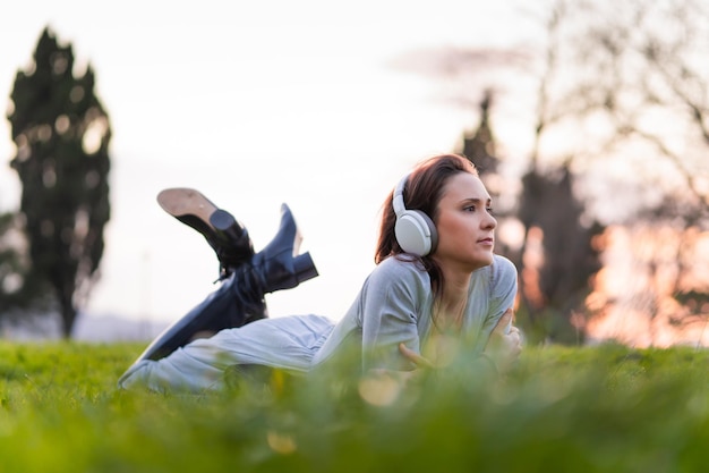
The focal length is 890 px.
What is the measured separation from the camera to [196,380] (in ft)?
14.7

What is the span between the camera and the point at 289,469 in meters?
1.03

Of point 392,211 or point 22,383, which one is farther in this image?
point 22,383

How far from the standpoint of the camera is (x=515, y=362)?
5.02ft

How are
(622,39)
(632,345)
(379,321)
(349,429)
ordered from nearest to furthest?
(349,429) → (632,345) → (379,321) → (622,39)

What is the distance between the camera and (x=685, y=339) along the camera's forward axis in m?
3.59

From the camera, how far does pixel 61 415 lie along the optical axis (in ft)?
5.45

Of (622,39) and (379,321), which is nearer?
(379,321)

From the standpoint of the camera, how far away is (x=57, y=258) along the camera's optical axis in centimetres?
2928

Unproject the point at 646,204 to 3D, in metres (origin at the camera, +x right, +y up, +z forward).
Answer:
(5.87, 0.64, 17.83)

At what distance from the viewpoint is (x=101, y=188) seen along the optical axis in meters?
30.0

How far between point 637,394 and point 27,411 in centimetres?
118

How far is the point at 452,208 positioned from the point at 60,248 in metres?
28.0

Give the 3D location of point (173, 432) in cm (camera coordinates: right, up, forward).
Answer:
(-23, -25, 111)

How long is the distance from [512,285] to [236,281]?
173cm

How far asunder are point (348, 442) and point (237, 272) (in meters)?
4.04

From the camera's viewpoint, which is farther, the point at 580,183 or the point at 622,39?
the point at 580,183

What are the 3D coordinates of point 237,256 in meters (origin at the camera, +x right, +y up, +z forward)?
(-0.66, -0.12, 5.01)

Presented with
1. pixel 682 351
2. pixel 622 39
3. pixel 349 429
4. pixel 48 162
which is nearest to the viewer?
pixel 349 429

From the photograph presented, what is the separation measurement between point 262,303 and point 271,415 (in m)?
3.79

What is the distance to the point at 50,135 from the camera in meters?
30.6

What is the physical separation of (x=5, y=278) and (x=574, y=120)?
23893 mm

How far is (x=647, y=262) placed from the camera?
618 inches
